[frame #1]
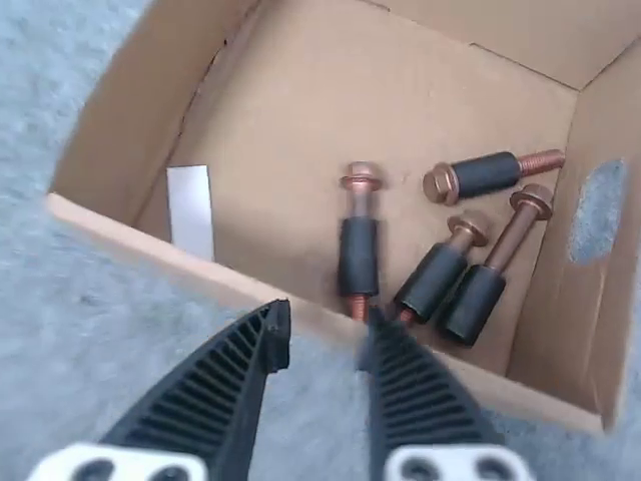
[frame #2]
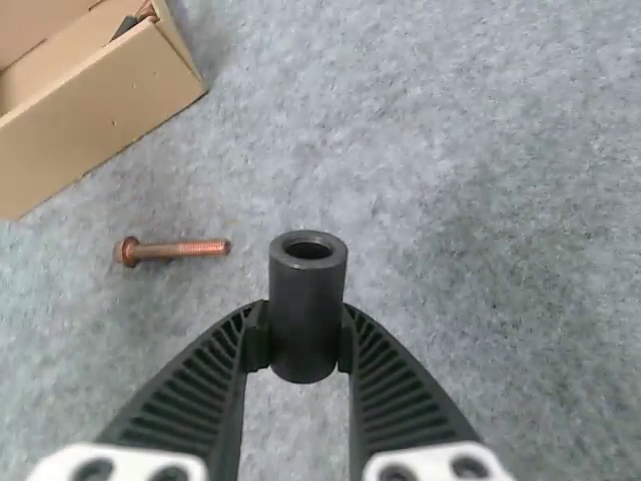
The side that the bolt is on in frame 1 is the right.
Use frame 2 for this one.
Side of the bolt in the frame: left.
